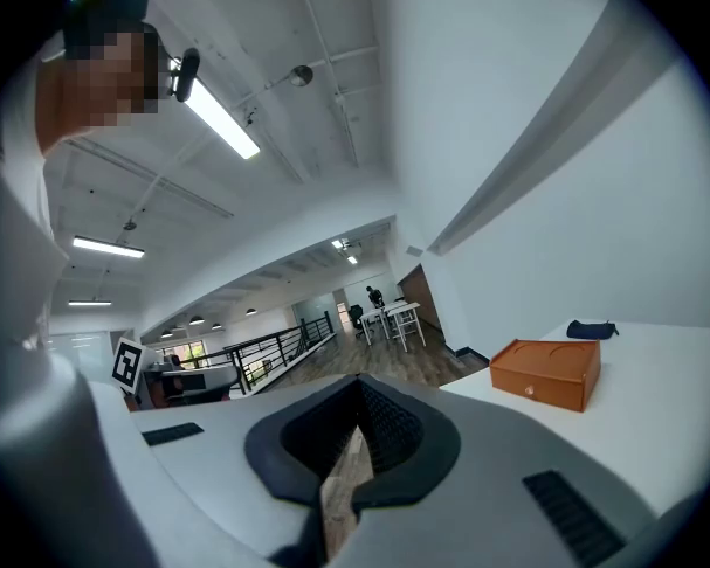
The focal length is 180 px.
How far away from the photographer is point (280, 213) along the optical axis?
2.749m

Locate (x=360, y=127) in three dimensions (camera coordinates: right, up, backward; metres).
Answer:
(0.064, 1.982, -1.824)

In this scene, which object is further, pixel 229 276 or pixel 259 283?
pixel 259 283

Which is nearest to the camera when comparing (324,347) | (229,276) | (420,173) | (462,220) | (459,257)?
(462,220)

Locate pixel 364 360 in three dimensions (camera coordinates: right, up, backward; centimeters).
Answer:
(17.9, -150.4, -329.1)

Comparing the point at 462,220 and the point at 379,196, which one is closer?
the point at 462,220

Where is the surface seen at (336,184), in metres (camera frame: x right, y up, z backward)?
(-0.303, 1.601, -2.615)

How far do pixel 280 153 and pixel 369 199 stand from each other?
4.587 feet

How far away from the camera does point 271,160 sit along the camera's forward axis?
85.46 inches

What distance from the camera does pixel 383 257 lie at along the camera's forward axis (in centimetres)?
520.3

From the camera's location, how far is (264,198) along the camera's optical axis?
281.4 cm

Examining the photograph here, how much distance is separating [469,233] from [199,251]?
4607 millimetres

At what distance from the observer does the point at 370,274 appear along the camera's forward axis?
5.203 m

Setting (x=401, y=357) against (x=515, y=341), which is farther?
(x=401, y=357)

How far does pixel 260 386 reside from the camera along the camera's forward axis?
2.986 meters

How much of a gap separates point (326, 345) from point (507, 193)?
510.2cm

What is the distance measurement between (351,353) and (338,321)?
1.058 metres

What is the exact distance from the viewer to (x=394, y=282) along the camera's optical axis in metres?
5.279

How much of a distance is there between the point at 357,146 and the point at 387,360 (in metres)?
3.414

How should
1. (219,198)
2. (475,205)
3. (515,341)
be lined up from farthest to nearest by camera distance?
(219,198), (475,205), (515,341)

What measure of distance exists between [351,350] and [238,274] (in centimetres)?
317.8

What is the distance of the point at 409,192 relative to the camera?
2010mm

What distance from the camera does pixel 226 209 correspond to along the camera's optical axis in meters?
2.733
